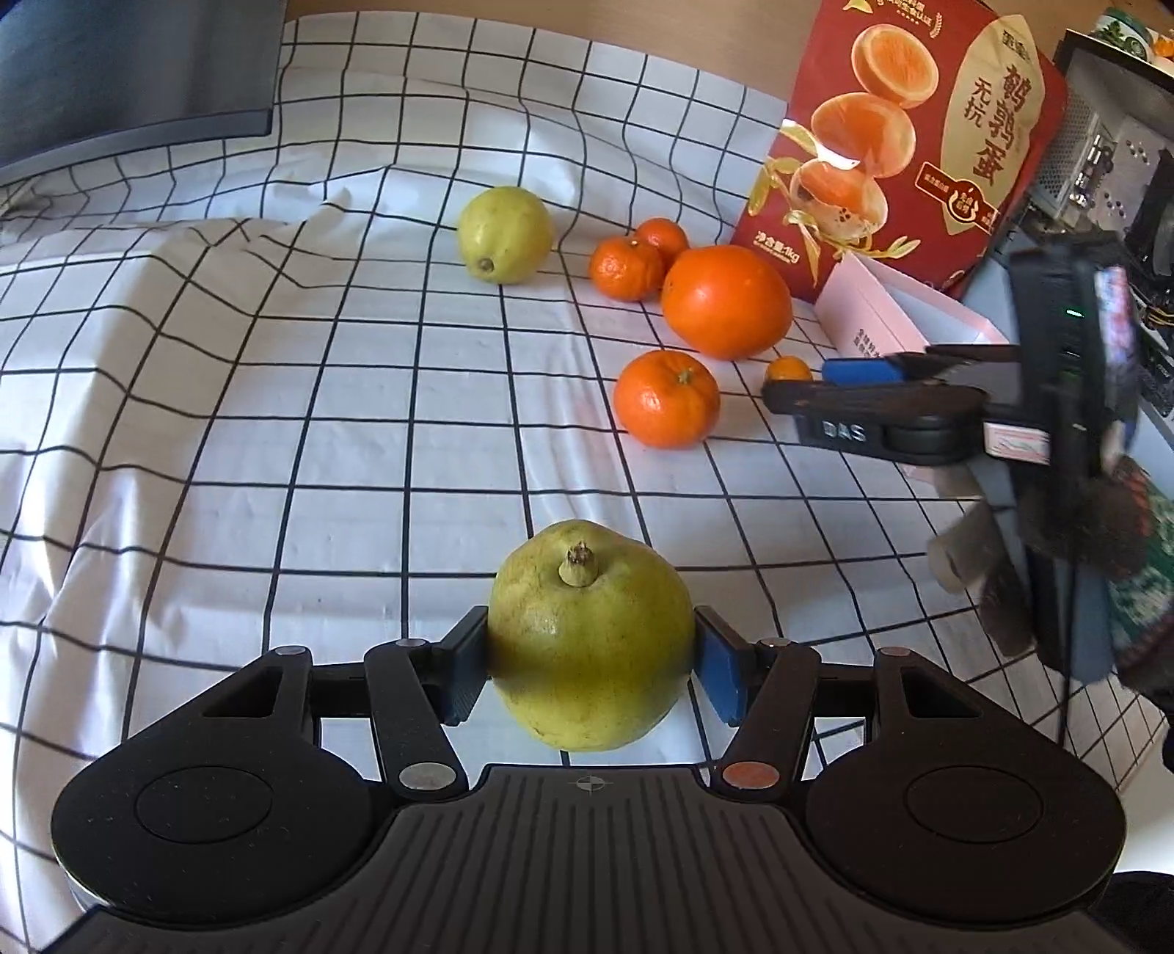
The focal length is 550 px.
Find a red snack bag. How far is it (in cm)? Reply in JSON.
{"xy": [923, 111], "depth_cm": 29.9}
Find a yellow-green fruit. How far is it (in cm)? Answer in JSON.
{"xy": [588, 610], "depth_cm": 11.6}
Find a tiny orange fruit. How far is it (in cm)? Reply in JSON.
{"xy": [625, 266], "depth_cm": 32.4}
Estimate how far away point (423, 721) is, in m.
0.073
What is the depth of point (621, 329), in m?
0.325
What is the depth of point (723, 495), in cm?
25.0
